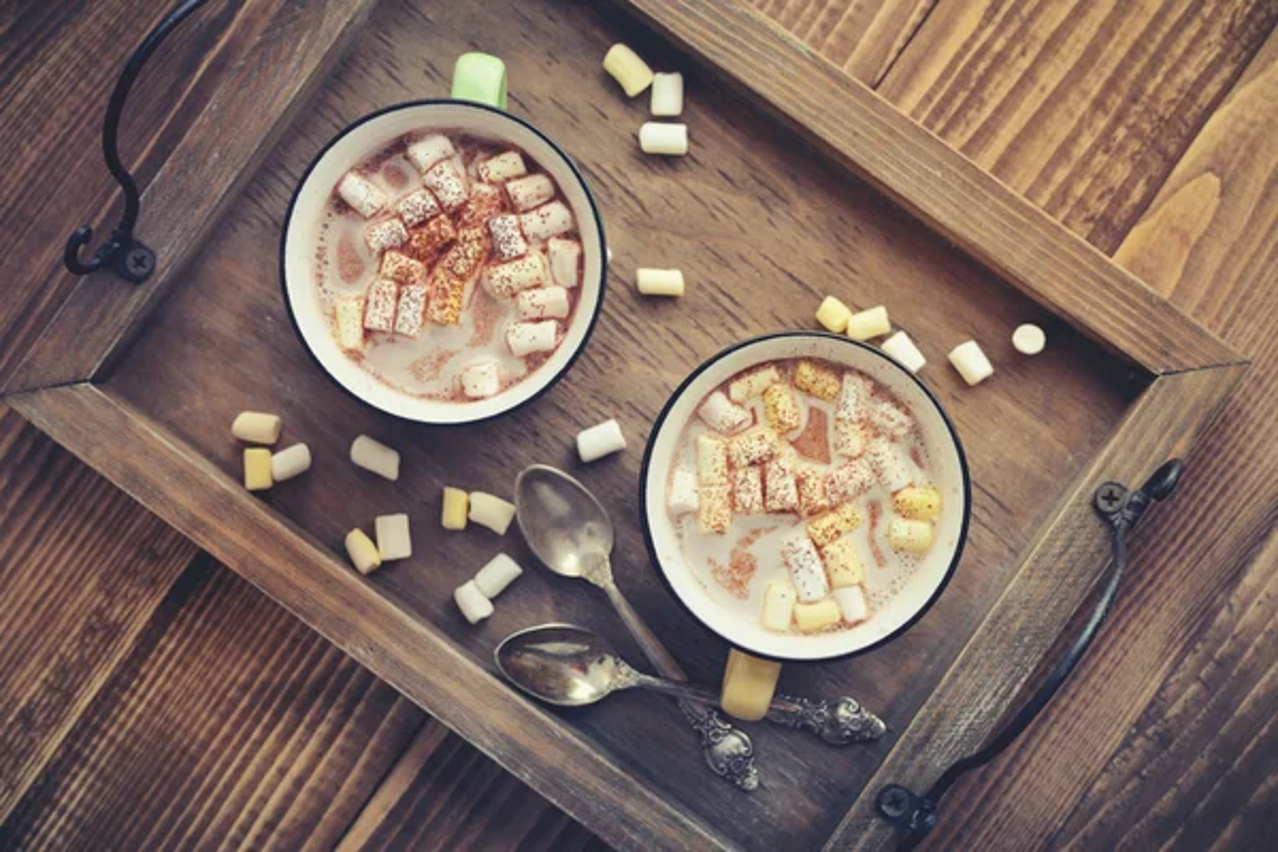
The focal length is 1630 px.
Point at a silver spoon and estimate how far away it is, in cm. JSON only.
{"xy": [593, 672], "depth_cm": 50.3}
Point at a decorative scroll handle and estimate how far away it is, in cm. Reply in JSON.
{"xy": [1123, 525], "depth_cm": 49.4}
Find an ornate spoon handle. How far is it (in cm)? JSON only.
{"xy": [699, 716], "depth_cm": 50.6}
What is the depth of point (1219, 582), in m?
0.534
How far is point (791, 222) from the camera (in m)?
0.509
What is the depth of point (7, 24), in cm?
53.9
